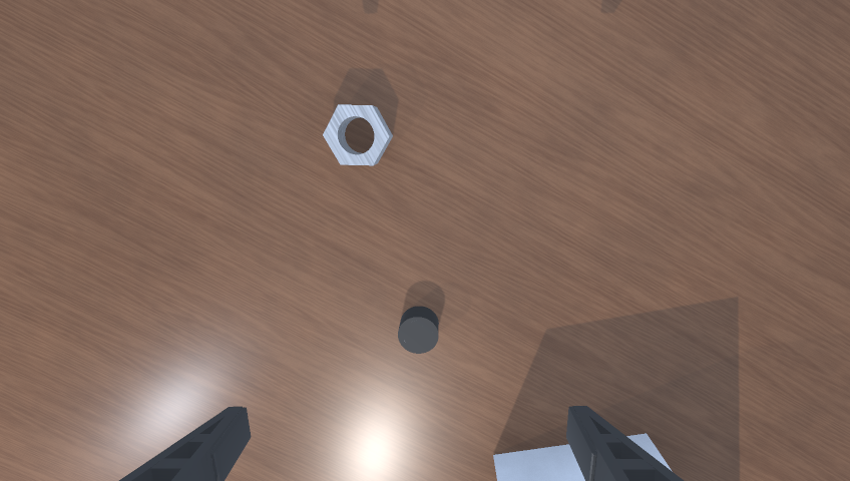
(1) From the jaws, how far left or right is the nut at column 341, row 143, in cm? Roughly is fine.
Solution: 4 cm to the left
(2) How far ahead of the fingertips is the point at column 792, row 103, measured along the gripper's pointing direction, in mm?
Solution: ~123 mm
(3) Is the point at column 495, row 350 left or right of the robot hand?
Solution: right
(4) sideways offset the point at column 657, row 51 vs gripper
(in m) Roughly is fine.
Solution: 0.13 m to the right
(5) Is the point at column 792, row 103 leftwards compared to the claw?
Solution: no
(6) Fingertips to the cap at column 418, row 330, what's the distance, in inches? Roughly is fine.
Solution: ~5 in
